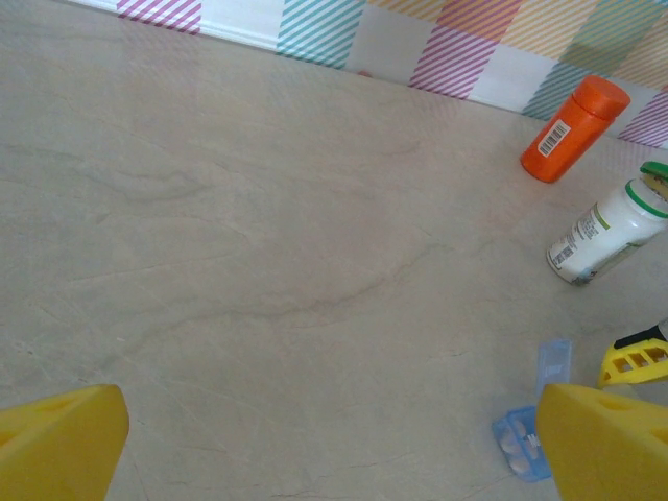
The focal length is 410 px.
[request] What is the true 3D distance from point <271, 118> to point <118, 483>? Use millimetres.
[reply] 325 millimeters
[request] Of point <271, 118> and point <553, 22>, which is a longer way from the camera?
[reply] point <553, 22>
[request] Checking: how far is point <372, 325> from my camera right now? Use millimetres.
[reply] 290 millimeters
